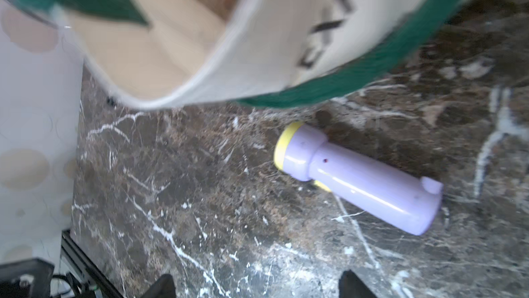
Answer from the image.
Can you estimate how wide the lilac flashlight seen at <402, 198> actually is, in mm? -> 35 mm
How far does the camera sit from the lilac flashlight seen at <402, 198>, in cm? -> 15.4 cm
